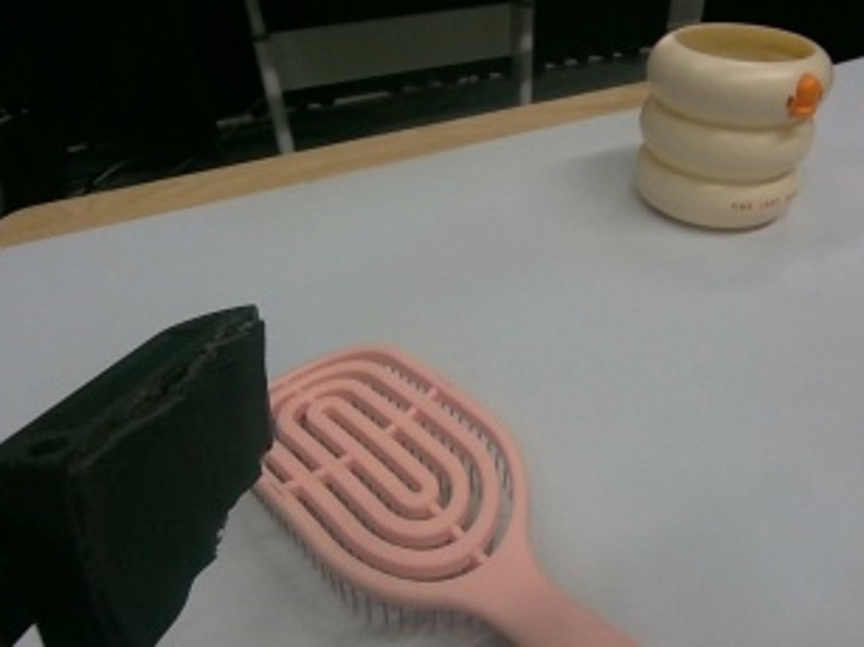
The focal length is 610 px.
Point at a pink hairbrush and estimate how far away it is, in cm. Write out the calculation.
Position in the image: (395, 485)
Edges: (372, 595), (517, 450)
Size in the image = sqrt((517 - 372)**2 + (595 - 450)**2) = 205 px
Physical size ~ 6.2 cm
Distance = focal length * physical size / size in the image = 610 * 6.2 / 205 = 18.4 cm
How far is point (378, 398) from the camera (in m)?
0.221
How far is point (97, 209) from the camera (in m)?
0.426
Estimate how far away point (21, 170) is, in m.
1.308
